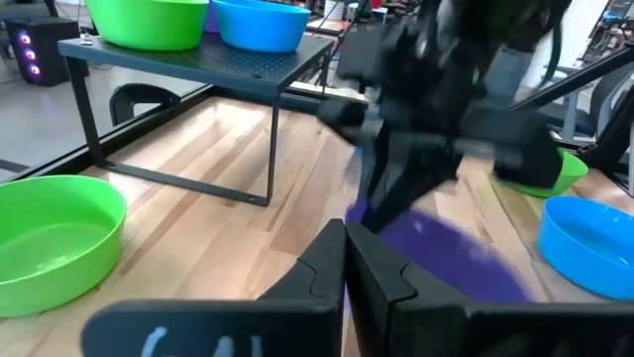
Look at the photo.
Input: For the surface at 229,142 and the surface at 579,103, which is farther from the camera?
Output: The surface at 579,103.
Input: Could you estimate how far the surface at 505,213 is from the camera (centimeters)?
Output: 41 cm.
Input: In terms of distance from the camera, does the surface at 594,268 exceed the surface at 22,76? Return a boolean.
Output: False
